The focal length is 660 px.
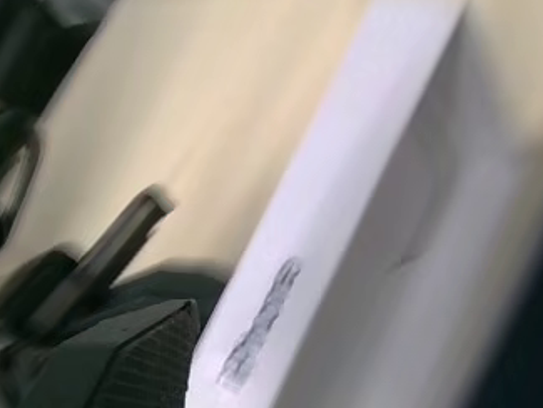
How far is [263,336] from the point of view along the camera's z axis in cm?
15.1

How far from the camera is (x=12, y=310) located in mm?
212

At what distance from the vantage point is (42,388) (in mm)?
73

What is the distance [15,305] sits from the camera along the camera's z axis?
0.213m

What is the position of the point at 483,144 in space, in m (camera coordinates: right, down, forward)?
(0.064, -0.018, 0.196)

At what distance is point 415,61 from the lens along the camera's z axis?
16.1cm

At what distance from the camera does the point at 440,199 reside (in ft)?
0.599

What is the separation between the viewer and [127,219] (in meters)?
0.239

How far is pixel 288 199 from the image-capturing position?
16.6cm

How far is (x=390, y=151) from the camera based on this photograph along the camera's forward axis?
0.154 meters
